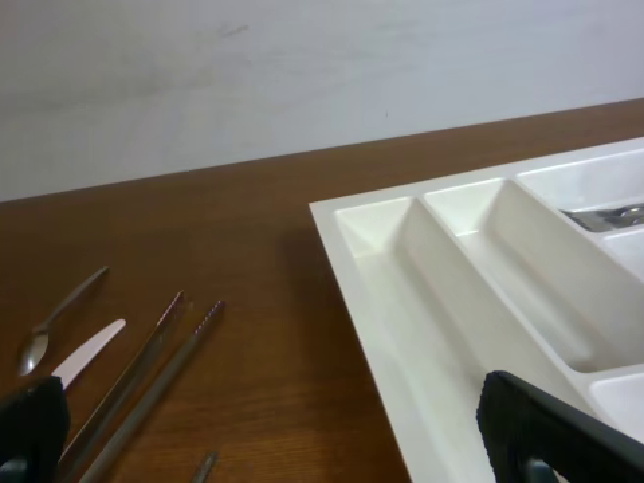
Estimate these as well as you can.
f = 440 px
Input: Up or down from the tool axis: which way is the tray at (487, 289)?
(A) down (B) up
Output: A
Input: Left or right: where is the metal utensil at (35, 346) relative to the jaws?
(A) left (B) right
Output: A
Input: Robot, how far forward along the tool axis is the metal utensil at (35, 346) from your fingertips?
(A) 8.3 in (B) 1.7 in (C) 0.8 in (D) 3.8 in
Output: A
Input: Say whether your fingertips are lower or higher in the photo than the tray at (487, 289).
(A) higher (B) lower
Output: B
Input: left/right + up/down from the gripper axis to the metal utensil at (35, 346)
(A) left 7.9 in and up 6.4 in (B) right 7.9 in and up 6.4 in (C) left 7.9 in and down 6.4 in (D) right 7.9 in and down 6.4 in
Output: C
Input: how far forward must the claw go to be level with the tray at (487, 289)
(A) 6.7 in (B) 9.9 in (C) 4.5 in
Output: A
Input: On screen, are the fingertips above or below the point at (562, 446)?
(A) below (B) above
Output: B
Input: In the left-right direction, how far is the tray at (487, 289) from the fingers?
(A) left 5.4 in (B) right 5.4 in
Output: B
